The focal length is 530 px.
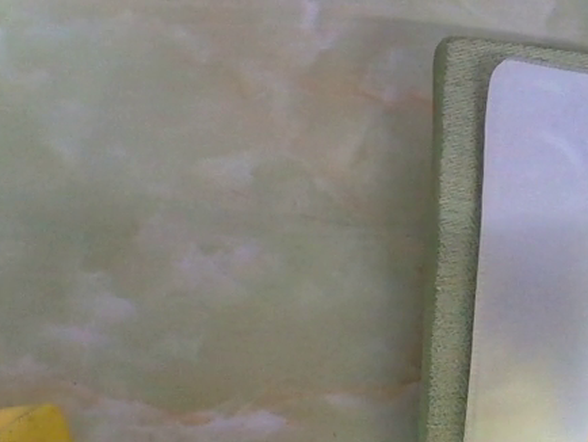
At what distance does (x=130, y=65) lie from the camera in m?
0.104

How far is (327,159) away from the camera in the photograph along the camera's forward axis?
0.108m

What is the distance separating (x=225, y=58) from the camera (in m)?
0.107

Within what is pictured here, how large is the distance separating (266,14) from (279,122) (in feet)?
0.074

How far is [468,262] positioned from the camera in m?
0.104

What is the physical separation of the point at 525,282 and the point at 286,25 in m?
0.071

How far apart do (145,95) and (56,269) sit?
0.120 ft

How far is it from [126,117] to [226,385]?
0.178 ft

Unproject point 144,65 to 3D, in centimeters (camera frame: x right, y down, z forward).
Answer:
(-2.9, -3.0, 10.5)

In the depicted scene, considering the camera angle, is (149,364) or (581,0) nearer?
(149,364)

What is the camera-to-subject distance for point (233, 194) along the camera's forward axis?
104 mm

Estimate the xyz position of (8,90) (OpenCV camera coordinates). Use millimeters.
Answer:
(-53, -24, 101)

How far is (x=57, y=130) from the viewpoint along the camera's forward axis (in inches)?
3.99

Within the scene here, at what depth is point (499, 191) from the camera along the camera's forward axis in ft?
0.340

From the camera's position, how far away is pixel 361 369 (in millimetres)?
104

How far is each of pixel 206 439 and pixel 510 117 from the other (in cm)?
8.6

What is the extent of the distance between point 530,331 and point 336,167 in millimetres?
51

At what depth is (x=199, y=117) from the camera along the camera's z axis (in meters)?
0.105

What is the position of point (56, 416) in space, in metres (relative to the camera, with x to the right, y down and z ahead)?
(-0.043, 0.035, 0.096)
